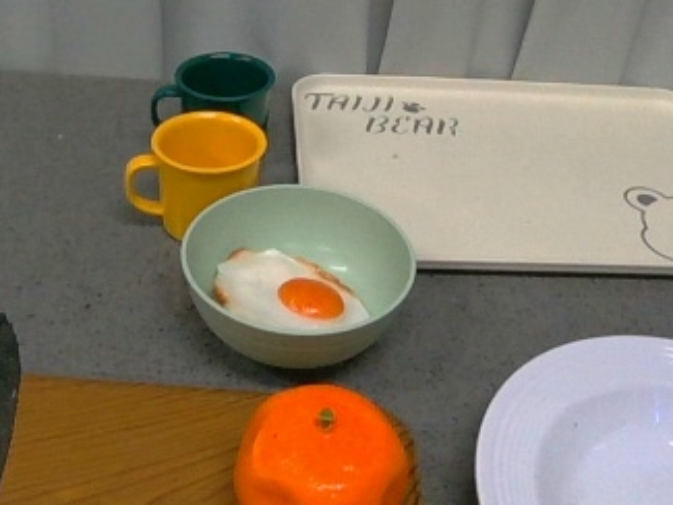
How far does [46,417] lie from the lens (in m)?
0.417

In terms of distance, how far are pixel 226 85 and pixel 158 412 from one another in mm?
309

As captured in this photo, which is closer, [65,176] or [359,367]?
[359,367]

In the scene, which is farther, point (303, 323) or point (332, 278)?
point (332, 278)

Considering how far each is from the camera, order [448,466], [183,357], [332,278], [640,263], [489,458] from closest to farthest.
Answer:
[489,458] < [448,466] < [183,357] < [332,278] < [640,263]

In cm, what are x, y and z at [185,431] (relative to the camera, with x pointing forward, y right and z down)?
(42.0, -7.7, 9.0)

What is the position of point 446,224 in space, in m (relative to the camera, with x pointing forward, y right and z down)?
(0.607, 0.079, -0.021)

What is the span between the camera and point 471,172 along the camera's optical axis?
66.7 cm

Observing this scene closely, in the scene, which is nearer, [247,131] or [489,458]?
[489,458]

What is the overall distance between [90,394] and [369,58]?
1.437 feet

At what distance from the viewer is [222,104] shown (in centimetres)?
58.7

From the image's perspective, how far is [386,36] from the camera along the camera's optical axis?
28.87 inches

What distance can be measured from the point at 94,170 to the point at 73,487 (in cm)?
30.1

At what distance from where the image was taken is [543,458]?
0.419 meters

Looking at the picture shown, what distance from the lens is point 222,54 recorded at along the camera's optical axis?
64.7 cm

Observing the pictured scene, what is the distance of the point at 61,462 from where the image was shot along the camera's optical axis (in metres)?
0.397

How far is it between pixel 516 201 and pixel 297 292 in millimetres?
228

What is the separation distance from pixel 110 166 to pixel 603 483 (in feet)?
1.342

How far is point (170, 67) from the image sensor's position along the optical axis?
75.0 cm

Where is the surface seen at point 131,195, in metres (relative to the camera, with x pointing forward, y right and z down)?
(0.548, -0.138, -0.039)

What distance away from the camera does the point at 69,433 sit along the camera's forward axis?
1.347ft

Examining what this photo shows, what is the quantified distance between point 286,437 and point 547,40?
20.36 inches

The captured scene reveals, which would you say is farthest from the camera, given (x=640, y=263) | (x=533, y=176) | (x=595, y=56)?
(x=595, y=56)
